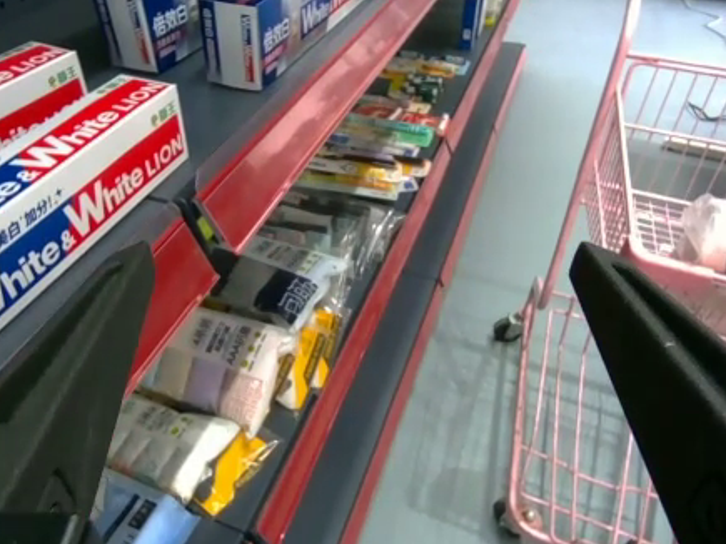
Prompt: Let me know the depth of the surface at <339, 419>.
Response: approx. 109.1 centimetres

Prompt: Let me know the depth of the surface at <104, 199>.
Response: approx. 24.9 centimetres

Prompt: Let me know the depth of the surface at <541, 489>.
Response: approx. 111.6 centimetres

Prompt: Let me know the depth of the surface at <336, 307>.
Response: approx. 73.0 centimetres

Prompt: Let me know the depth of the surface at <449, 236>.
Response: approx. 148.4 centimetres

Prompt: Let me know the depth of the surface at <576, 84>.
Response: approx. 251.1 centimetres

